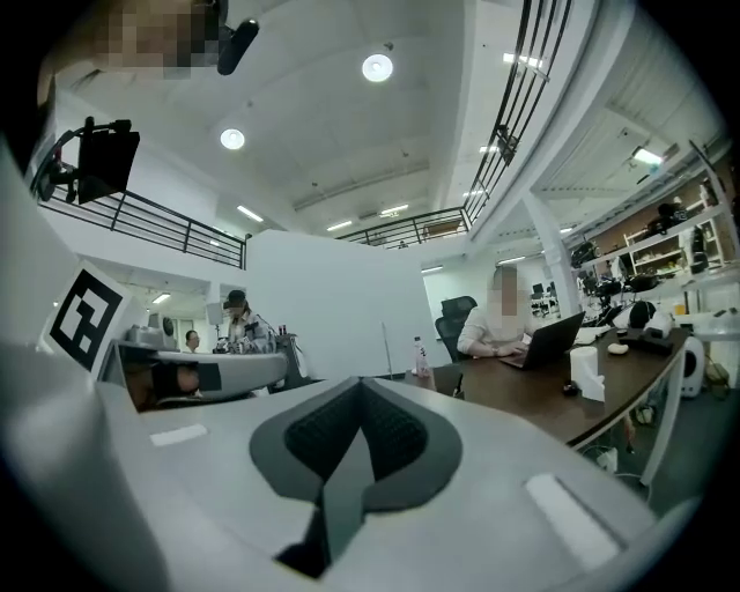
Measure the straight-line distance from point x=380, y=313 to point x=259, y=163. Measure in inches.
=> 209.5 inches
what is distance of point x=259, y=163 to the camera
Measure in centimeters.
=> 387.5 centimeters
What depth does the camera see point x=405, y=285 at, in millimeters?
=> 2977 millimeters
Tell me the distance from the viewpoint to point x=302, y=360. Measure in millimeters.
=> 3113 millimeters
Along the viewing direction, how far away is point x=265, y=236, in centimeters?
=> 381.2 centimeters
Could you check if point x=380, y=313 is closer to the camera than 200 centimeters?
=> No
